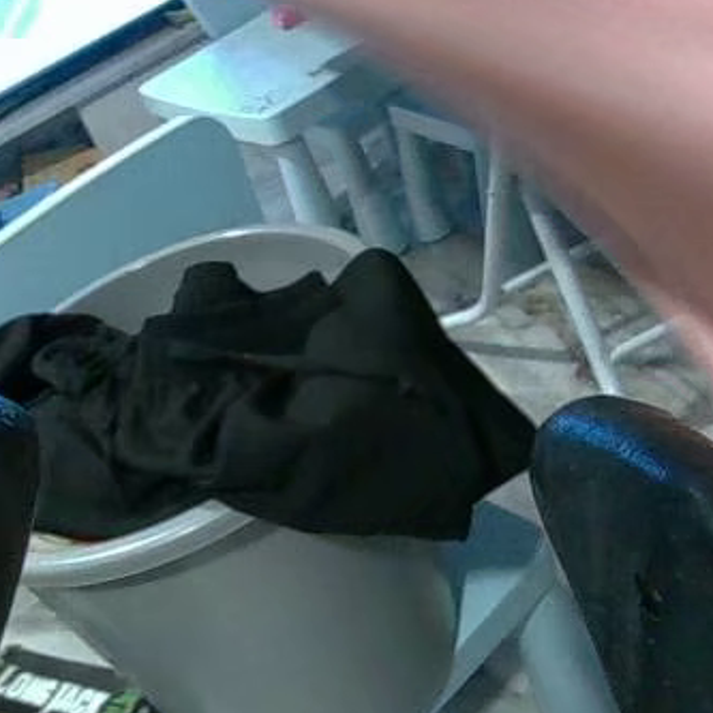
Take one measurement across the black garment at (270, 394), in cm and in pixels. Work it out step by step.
Physical span ≈ 30.6 cm
Edges: (9, 396), (497, 393)
Apparent span = sqrt((497 - 9)^2 + (396 - 393)^2) = 488 px
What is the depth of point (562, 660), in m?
0.801
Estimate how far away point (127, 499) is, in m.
0.435
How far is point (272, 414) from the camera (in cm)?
41.3
